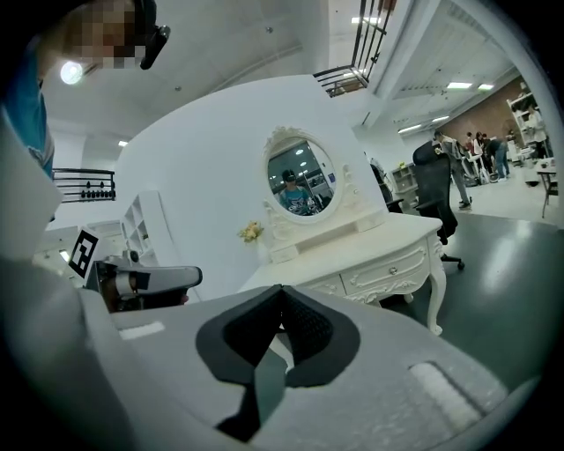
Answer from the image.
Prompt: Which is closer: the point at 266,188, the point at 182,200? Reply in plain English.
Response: Of the point at 266,188 and the point at 182,200, the one in front from the camera's view is the point at 266,188.

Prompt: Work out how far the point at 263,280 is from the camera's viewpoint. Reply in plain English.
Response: The point at 263,280 is at a depth of 0.640 m.

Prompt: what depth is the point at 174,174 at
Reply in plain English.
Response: The camera is separated from the point at 174,174 by 1.102 m.

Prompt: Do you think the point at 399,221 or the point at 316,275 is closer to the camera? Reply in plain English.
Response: Weighing the point at 399,221 against the point at 316,275 for camera distance, the nearer is the point at 316,275.

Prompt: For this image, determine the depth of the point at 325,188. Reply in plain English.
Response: The distance between the lens and the point at 325,188 is 0.846 m.

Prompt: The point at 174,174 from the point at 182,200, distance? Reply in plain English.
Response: The point at 182,200 lies at a distance from the point at 174,174 of about 0.312 m.

